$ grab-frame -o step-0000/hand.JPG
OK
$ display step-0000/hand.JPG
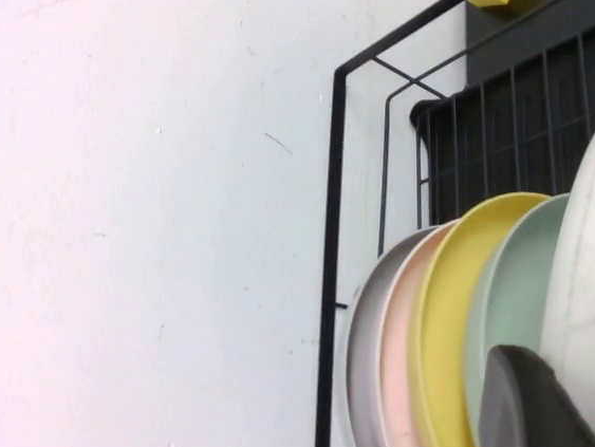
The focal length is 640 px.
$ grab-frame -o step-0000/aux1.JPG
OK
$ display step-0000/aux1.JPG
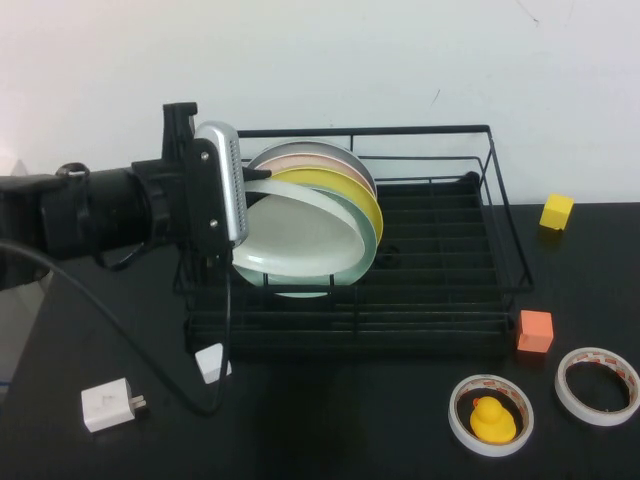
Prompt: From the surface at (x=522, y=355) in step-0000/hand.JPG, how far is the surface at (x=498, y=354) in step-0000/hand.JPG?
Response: ~0.4 cm

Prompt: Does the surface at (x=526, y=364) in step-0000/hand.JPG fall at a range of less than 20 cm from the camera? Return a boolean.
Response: true

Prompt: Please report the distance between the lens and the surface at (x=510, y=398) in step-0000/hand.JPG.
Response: ~9.2 cm

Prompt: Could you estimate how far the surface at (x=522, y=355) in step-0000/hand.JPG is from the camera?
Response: ~10.5 cm

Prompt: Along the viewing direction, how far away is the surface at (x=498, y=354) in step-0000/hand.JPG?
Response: ~10.7 cm

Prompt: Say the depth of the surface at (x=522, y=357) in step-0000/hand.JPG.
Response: ~10.5 cm

